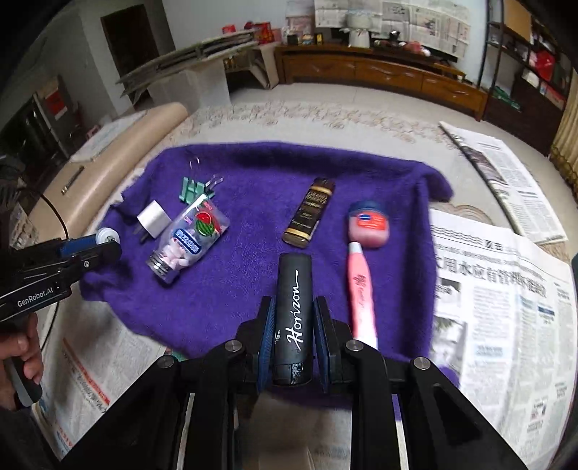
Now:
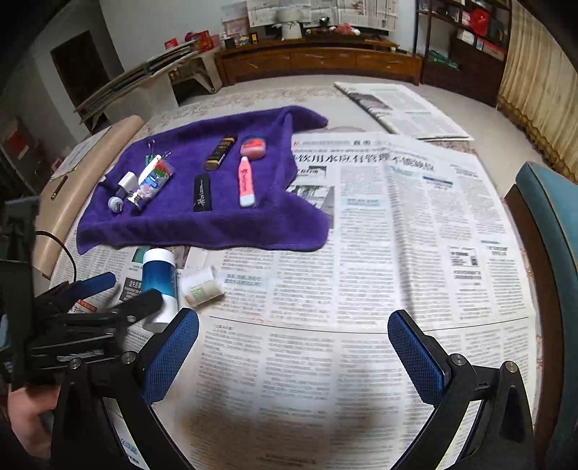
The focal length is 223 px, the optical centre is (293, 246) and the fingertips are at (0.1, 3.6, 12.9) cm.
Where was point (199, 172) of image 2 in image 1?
[273, 243]
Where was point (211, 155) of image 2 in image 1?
[296, 217]
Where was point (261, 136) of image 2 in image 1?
[380, 206]
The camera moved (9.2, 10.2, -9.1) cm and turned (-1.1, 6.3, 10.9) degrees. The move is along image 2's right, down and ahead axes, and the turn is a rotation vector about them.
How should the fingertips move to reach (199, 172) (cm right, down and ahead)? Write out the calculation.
In image 1: (273, 243)
Lens distortion: too large to triangulate
Estimated depth ~ 27.8 cm
Right of the camera ~ -13.0 cm
Down from the camera ~ -10.4 cm
From the fingertips = (right, down, depth) - fingertips = (-13.0, -10.4, 27.8) - (0.1, 3.6, 12.9) = (-13.1, -14.0, 14.9) cm
Would closing now pinch that exact spot? no
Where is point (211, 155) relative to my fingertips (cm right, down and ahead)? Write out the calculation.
In image 1: (296, 217)
Lens distortion: too large to triangulate
Estimated depth ~ 28.1 cm
Right of the camera ~ -11.6 cm
Down from the camera ~ -12.9 cm
From the fingertips = (right, down, depth) - fingertips = (-11.6, -12.9, 28.1) - (0.1, 3.6, 12.9) = (-11.7, -16.5, 15.2) cm
Would closing now pinch that exact spot? no
